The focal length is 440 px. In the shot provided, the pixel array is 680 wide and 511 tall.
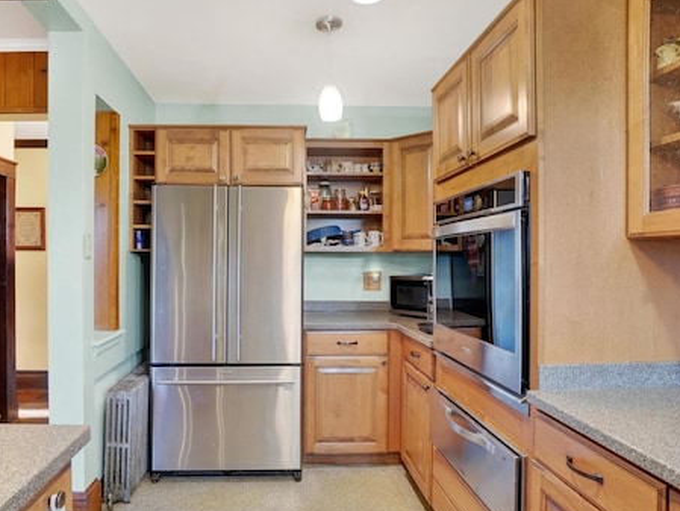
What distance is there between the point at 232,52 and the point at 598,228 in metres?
2.12

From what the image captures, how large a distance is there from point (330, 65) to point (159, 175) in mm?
1284

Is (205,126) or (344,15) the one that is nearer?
(344,15)

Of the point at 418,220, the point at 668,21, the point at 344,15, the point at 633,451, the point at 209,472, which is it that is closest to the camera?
the point at 633,451

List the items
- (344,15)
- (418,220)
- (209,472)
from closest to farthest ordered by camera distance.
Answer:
(344,15)
(209,472)
(418,220)

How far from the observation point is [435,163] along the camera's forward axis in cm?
234

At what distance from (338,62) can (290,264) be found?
1.28 metres

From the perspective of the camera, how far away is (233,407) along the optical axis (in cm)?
260

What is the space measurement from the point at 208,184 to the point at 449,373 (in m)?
1.79

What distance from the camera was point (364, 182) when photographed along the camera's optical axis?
3450 millimetres

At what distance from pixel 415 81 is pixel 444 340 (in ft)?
6.10

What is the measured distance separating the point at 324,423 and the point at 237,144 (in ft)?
6.11

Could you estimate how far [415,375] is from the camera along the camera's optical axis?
99.8 inches

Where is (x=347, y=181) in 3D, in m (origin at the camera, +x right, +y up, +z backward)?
(0.04, 0.57, -3.43)

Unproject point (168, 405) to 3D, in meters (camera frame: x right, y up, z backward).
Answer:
(-1.03, -0.90, -2.55)

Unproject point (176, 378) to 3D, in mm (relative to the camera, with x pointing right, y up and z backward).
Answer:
(-984, -735, -2551)

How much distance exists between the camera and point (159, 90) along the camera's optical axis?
307 cm

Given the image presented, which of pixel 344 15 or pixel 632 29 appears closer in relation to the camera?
pixel 632 29

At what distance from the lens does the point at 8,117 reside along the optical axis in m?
2.42

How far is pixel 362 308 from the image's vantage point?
137 inches

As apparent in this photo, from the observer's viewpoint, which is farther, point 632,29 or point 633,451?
point 632,29

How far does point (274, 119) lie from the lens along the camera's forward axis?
3423mm

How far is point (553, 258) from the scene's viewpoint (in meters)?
1.46
